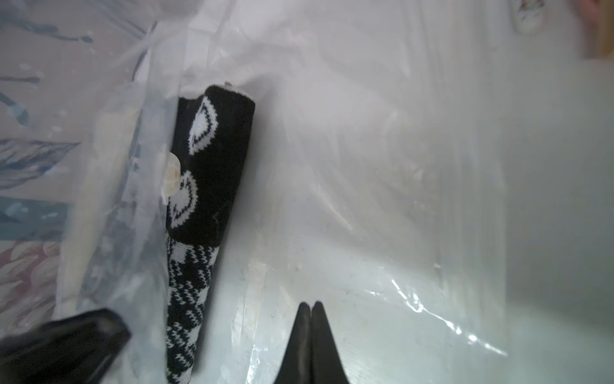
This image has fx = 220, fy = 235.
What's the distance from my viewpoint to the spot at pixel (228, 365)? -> Seen from the camera, the spot at pixel (228, 365) lies at a depth of 21 centimeters.
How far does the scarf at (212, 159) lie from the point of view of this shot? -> From where the picture was taken, the scarf at (212, 159) is about 22 centimeters away.
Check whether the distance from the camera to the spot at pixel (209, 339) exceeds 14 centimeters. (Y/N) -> Y.
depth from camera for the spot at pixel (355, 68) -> The z-distance from the camera to the spot at pixel (355, 68) is 21 centimeters.
